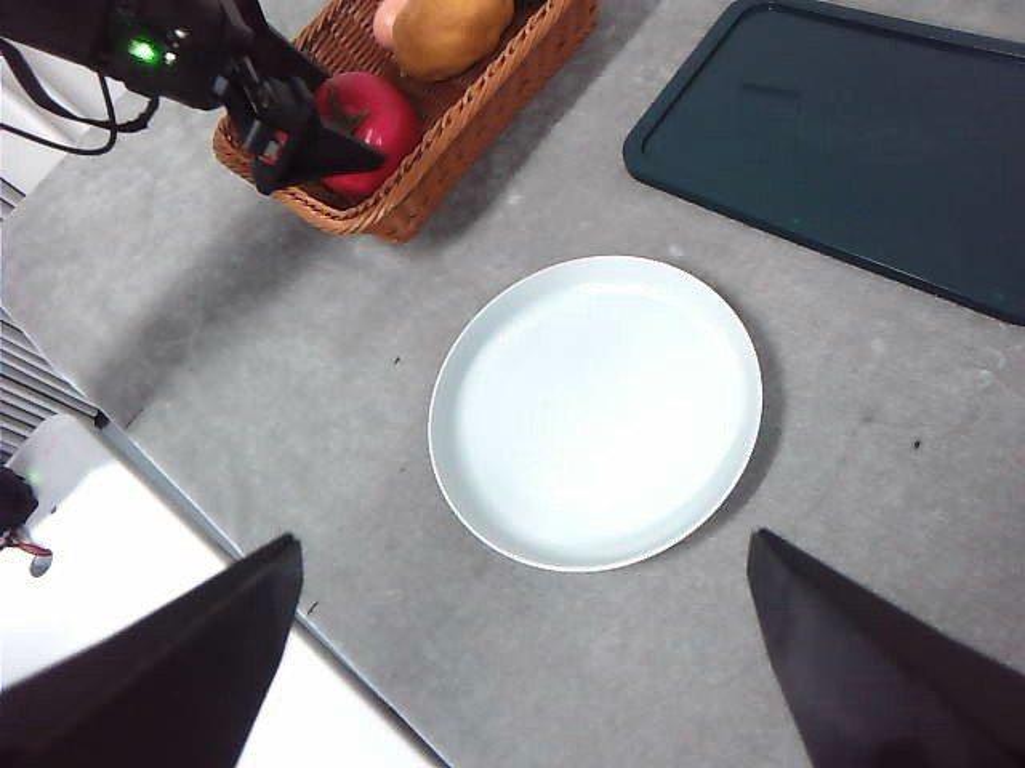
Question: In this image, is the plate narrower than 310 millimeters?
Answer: Yes

